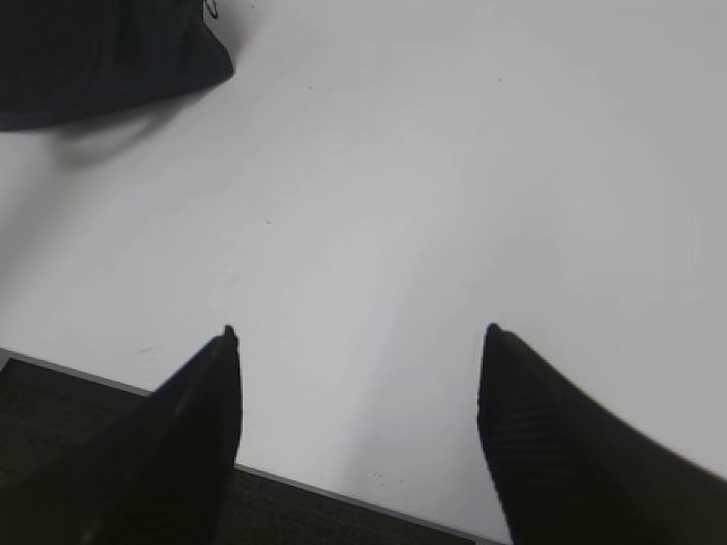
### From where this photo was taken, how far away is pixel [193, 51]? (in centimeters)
45

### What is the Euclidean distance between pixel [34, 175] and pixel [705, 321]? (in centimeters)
49

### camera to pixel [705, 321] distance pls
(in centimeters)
37

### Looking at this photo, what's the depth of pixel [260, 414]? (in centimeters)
33

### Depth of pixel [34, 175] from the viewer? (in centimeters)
43

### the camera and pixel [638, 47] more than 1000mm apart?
no

